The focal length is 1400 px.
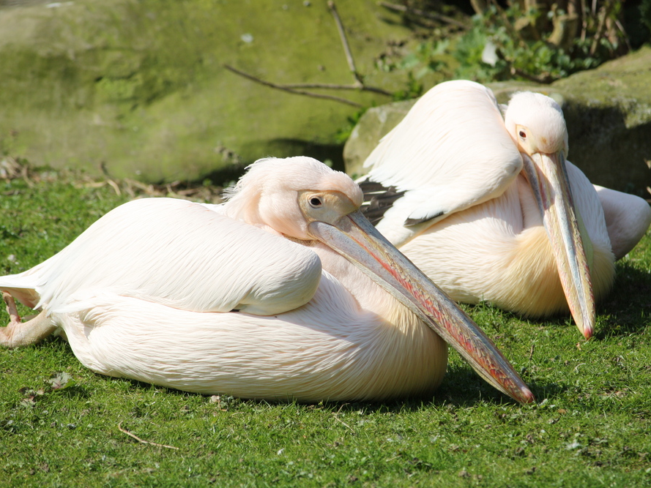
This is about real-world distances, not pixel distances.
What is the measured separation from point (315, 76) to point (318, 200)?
9.30 metres

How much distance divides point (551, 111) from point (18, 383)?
3.57 metres

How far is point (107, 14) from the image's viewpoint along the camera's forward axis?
51.5 ft

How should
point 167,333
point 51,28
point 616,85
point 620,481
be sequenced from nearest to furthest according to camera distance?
point 620,481 → point 167,333 → point 616,85 → point 51,28

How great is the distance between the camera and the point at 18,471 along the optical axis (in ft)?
18.5

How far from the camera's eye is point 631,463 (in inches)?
218

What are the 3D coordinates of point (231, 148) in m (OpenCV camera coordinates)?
(-0.96, -0.98, 14.33)

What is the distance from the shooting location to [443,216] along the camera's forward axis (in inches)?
340

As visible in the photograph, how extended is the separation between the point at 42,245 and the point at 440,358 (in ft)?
15.6

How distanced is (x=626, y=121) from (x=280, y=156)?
12.8ft

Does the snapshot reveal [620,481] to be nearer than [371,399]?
Yes

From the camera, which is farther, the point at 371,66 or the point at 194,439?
the point at 371,66

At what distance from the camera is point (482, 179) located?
330 inches

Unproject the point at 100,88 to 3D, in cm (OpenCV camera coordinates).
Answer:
(-237, -164, 1486)

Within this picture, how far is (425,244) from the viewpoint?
28.8 ft

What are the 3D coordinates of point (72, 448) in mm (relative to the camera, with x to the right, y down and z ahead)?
(-1056, 857, 5887)

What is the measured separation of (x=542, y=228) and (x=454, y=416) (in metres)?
2.29

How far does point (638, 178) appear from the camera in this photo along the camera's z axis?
40.9 feet

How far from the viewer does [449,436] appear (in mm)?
5952

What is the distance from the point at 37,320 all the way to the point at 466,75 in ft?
27.5

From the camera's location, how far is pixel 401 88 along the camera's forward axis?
15.8m

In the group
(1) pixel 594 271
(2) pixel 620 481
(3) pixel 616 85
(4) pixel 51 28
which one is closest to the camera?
(2) pixel 620 481

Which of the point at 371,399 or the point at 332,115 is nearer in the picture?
the point at 371,399
